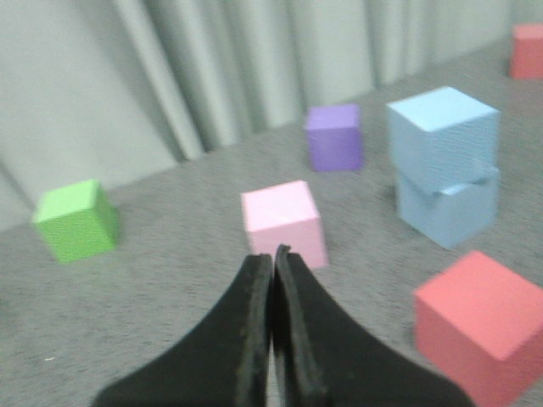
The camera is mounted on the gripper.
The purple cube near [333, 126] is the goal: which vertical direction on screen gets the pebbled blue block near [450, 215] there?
up
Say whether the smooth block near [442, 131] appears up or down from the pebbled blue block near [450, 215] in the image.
up
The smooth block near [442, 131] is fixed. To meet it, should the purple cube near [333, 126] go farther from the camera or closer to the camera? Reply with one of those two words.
closer
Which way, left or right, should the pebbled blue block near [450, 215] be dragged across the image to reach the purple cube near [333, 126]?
left
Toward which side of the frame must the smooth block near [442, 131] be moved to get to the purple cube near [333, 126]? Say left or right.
left
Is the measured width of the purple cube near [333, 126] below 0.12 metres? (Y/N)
Y
